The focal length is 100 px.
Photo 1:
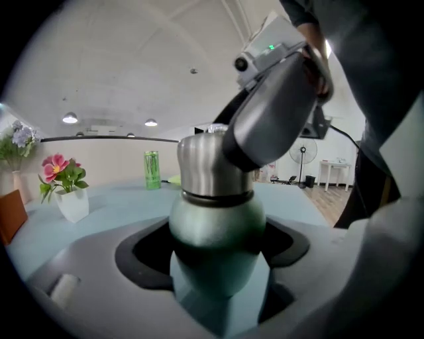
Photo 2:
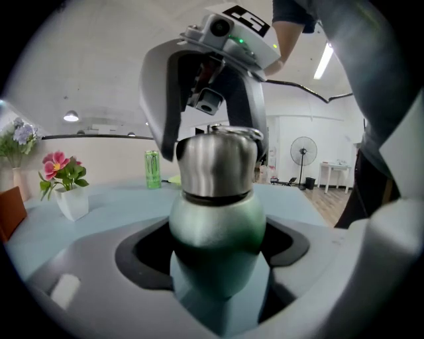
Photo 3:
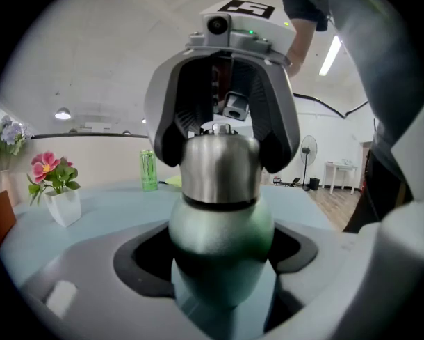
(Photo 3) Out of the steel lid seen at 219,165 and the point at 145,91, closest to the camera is the steel lid seen at 219,165.
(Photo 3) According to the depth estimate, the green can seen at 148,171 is 343 millimetres from the camera.
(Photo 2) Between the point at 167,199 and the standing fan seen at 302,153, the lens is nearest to the point at 167,199.
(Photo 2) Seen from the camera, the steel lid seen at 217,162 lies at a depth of 60 millimetres.
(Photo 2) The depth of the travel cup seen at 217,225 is 64 millimetres.
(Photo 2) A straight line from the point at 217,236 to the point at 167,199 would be 255 millimetres long.
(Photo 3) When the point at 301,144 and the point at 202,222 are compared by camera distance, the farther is the point at 301,144.
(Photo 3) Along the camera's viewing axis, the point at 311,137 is 2171 millimetres out.
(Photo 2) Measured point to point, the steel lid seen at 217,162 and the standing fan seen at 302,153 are 3440 millimetres apart.
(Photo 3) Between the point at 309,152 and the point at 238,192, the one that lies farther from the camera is the point at 309,152.
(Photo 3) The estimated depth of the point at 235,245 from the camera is 61 millimetres.
